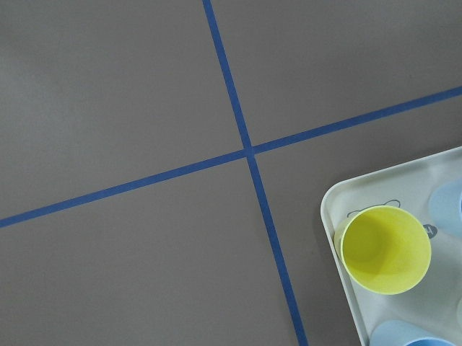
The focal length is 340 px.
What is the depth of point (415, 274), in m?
0.30
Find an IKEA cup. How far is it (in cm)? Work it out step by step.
Position in the image: (445, 203)
Edge pixels: (445, 184), (445, 231)
Size in the image = 231 − 184 = 47 px
True size ≈ 5.1 cm
Depth = focal length × true size ÷ size in the image = 340 × 5.1 ÷ 47 = 36.9 cm
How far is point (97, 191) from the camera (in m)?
0.41
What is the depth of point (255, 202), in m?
0.39
